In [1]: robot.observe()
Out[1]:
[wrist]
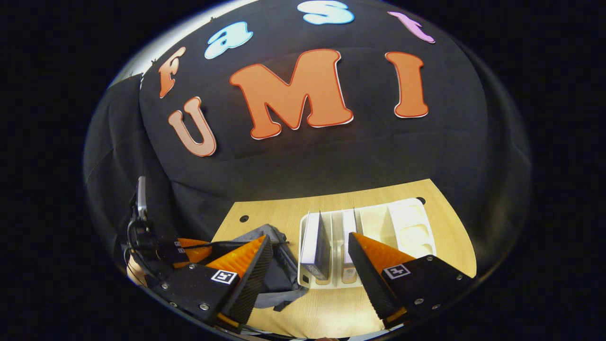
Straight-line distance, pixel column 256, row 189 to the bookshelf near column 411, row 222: 670 millimeters.
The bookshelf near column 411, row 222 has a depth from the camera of 293 millimeters.
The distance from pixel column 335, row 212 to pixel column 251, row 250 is 309 millimeters.
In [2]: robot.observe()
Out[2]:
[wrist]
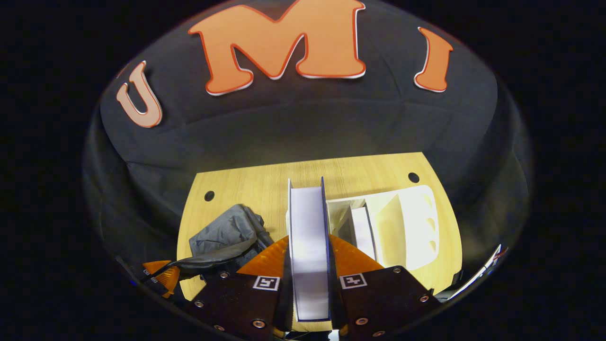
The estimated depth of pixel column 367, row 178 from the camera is 509 millimeters.
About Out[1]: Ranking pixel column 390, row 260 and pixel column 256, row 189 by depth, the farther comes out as pixel column 256, row 189.
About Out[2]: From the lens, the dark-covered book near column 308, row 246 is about 122 millimeters away.
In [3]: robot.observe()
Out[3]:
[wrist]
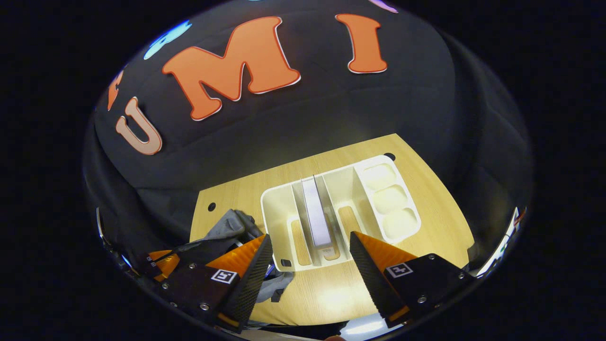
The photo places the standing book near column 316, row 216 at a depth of 239 millimeters.
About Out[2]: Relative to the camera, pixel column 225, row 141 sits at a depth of 447 millimeters.
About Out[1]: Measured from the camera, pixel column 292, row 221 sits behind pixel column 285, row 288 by 266 millimeters.
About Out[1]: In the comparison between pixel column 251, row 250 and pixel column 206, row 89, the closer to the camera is pixel column 251, row 250.
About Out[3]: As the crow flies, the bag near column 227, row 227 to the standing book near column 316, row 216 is 361 millimeters.
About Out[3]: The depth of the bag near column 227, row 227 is 434 millimeters.
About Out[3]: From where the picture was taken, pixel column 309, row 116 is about 467 millimeters away.
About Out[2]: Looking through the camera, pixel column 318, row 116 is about 378 millimeters away.
